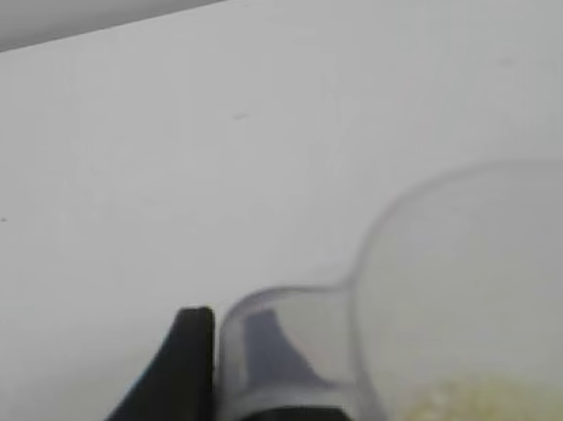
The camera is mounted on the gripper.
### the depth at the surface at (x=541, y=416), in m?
Measured from the camera, the surface at (x=541, y=416) is 0.176 metres away.

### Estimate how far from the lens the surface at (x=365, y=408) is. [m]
The surface at (x=365, y=408) has a depth from the camera of 0.178 metres.

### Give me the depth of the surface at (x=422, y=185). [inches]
In camera coordinates, the surface at (x=422, y=185) has a depth of 9.3 inches.

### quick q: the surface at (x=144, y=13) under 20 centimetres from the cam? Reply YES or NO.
NO

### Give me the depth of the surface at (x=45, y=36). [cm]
The distance from the camera to the surface at (x=45, y=36) is 32.6 centimetres.

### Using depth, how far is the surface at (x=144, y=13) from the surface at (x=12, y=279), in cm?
The surface at (x=144, y=13) and the surface at (x=12, y=279) sit about 17.0 centimetres from each other.

